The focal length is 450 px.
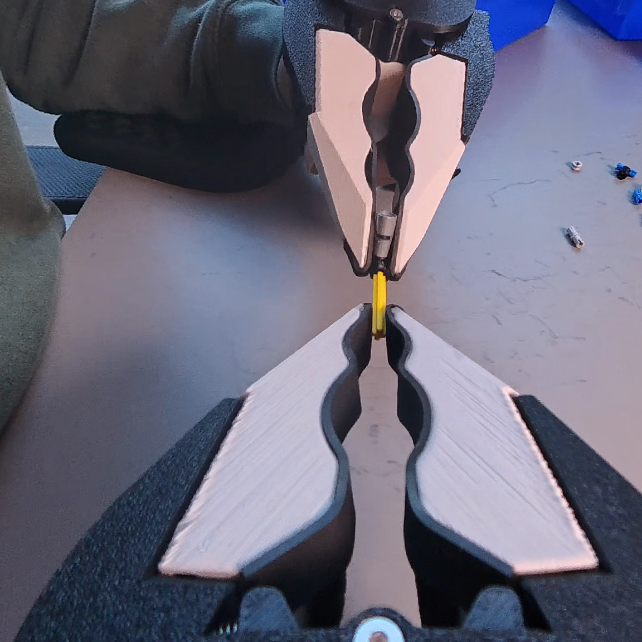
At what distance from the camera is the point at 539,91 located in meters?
0.418

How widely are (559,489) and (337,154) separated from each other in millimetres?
148

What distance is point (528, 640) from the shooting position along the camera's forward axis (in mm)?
46

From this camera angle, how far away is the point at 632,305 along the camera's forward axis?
0.783 ft

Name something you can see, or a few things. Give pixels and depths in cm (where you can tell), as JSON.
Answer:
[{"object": "thin yellow axle", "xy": [378, 305]}, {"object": "grey bush", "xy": [384, 229], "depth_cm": 17.5}]

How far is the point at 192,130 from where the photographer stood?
1.145 ft

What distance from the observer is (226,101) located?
0.336 metres

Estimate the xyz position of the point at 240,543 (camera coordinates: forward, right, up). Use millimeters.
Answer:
(66, -11, -33)

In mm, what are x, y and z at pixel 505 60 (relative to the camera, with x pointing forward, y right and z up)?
(465, 195, 267)

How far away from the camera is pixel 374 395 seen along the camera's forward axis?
0.698 feet

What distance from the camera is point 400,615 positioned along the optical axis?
0.147 metres

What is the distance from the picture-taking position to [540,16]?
0.506 meters
